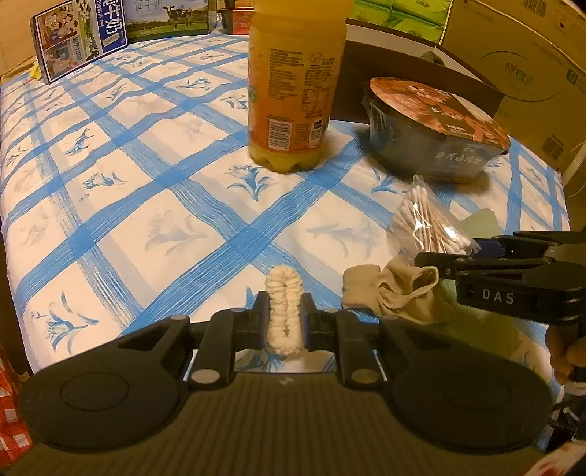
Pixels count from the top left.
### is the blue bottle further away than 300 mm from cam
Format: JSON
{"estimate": null}

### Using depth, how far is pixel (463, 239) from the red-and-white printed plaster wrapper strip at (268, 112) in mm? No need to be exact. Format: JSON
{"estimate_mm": null}

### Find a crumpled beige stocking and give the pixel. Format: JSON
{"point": [396, 293]}

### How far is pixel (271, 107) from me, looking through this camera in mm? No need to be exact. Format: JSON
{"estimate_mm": 226}

